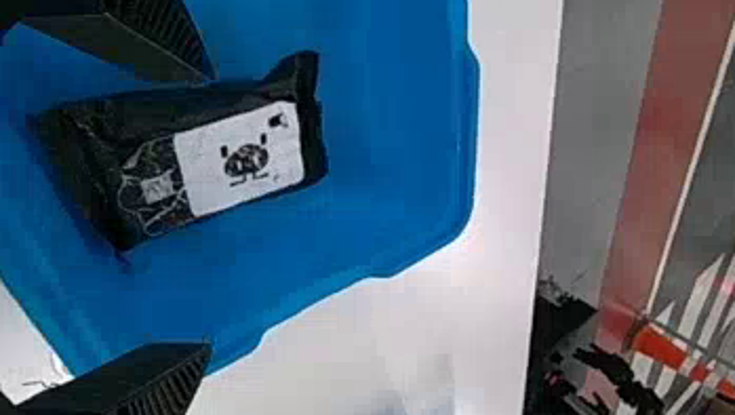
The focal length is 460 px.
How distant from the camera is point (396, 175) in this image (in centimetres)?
32.4

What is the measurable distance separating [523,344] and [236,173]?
52.1cm

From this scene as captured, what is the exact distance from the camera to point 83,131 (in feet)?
0.665

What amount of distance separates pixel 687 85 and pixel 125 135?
290.5 cm

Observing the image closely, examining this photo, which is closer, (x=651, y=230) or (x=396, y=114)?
(x=396, y=114)

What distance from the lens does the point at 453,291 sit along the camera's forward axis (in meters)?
0.477

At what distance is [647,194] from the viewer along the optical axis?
2641 mm

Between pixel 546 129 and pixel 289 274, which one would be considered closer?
pixel 289 274

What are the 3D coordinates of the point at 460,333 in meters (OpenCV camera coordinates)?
(0.107, 0.145, 0.518)

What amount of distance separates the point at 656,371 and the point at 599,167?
3.640 meters

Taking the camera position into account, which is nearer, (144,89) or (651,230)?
(144,89)

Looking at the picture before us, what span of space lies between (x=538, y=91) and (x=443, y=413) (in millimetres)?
400

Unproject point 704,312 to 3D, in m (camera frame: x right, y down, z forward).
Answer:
(3.669, 1.149, 4.803)

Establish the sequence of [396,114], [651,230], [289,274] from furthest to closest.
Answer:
[651,230]
[396,114]
[289,274]

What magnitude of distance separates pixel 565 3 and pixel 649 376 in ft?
14.612

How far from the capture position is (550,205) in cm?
202.6

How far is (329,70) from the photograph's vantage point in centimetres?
30.2

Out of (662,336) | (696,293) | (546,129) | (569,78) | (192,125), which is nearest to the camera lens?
(192,125)

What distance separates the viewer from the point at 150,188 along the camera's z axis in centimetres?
22.2

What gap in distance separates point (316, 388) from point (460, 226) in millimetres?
214

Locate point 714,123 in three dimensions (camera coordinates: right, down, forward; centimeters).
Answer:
(222.8, -54.1, 284.1)

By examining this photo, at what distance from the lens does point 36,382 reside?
271mm

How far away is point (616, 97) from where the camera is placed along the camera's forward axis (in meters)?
1.993
